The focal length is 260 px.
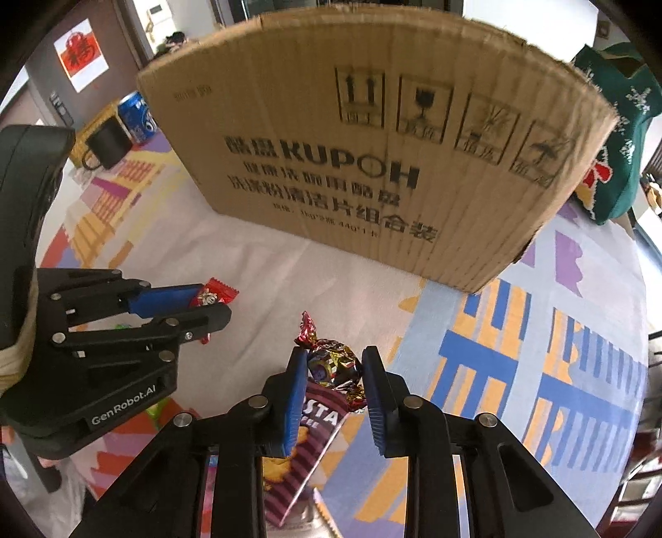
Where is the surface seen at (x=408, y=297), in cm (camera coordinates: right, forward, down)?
(4.8, 16.3, 0.8)

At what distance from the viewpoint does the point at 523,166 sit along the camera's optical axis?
2.41 inches

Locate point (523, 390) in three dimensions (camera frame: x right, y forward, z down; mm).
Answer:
(128, 127, 71)

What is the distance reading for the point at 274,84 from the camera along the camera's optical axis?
0.072m

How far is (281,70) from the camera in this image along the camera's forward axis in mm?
65

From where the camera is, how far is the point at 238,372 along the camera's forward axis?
153mm

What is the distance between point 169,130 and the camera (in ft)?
0.375

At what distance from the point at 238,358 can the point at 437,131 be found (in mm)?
165

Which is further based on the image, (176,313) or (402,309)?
(402,309)

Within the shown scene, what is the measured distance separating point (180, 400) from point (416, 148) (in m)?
0.205

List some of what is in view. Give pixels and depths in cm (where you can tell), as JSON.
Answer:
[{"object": "dark striped Costa snack packet", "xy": [321, 420], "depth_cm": 12.6}, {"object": "green bag", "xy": [621, 124]}, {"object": "black mug", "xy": [108, 145]}, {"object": "shiny foil-wrapped candy", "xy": [336, 364], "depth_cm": 10.2}, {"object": "red candy", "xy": [217, 293], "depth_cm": 15.0}, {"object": "blue can", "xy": [137, 112]}]

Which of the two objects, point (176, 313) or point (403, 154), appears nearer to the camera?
point (403, 154)

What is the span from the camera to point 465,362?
0.142 m

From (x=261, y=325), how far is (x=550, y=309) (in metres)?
0.219

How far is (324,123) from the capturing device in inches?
3.31

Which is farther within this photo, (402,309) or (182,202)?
(182,202)

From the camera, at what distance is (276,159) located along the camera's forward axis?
11.5cm

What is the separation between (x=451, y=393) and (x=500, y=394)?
3.6 cm
